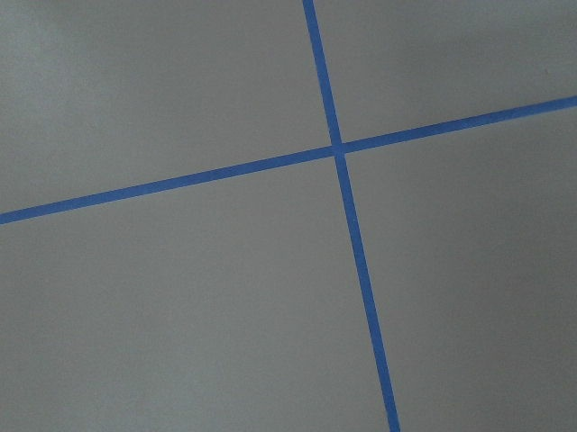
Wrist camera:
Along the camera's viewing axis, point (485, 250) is 393 mm out.
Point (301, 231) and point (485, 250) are 174 mm apart.
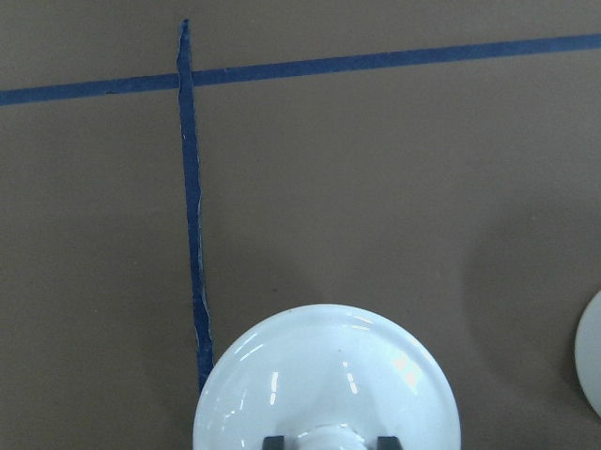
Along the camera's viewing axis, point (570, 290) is 256 mm out.
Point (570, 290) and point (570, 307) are 10 mm apart.
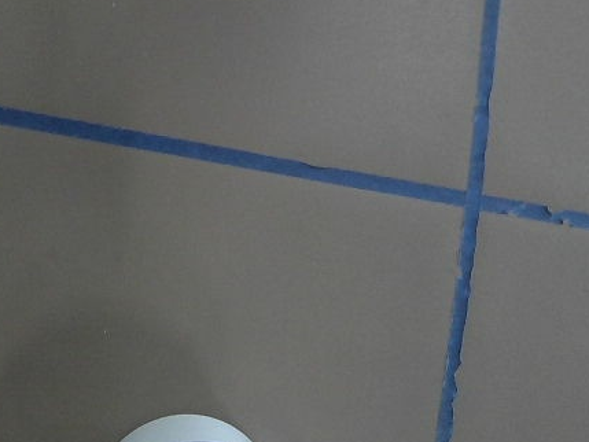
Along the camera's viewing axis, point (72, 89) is 345 mm out.
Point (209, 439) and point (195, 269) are 94 mm apart.
